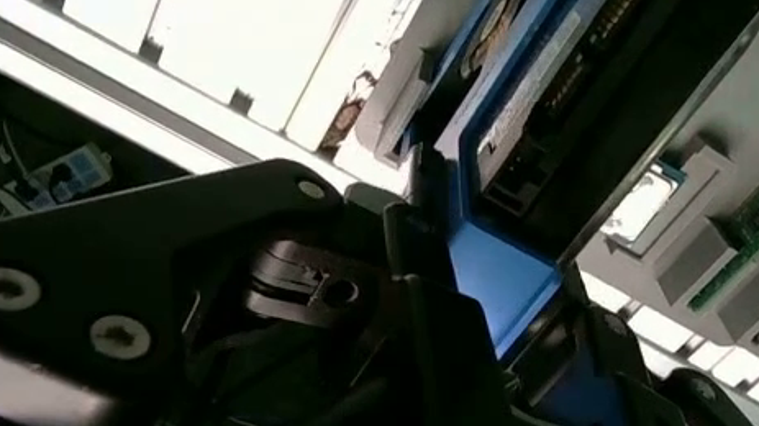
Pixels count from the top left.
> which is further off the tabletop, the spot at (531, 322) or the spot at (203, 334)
The spot at (203, 334)
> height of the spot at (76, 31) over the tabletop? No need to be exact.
0 cm
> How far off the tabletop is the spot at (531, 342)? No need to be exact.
15 cm
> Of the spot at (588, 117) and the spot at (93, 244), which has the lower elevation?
The spot at (588, 117)
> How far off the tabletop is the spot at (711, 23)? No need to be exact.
15 cm
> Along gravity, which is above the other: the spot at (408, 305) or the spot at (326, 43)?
The spot at (408, 305)
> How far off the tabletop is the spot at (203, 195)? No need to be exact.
17 cm
